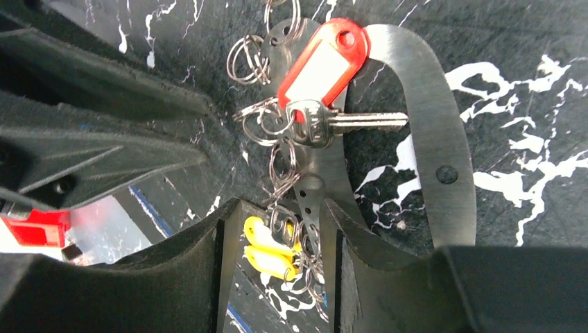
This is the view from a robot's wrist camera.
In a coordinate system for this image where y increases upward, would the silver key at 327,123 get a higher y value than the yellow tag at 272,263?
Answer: yes
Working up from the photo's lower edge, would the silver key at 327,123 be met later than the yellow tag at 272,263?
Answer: yes
